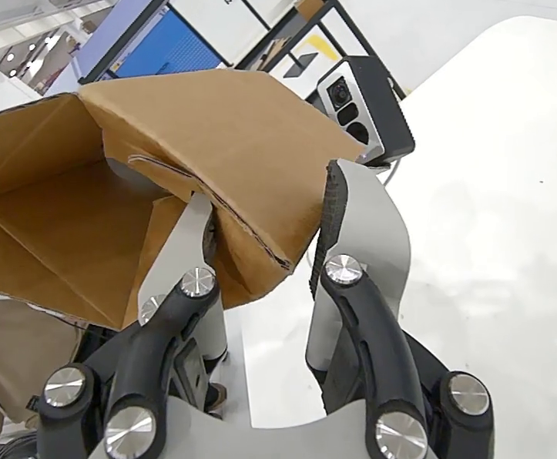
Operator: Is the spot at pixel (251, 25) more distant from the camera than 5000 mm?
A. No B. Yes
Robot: A
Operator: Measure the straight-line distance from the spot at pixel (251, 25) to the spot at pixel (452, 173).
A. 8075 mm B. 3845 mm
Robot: B
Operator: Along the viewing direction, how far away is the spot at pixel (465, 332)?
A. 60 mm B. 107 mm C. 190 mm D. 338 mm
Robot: D
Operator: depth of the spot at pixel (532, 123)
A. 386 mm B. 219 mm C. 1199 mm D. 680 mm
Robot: A
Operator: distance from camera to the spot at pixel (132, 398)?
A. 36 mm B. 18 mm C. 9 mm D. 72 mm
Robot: D
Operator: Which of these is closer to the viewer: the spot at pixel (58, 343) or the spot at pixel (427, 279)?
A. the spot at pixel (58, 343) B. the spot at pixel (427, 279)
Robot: B
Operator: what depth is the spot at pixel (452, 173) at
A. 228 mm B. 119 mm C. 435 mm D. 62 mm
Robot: C
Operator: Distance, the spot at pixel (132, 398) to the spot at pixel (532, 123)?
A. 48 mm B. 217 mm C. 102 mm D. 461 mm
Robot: D
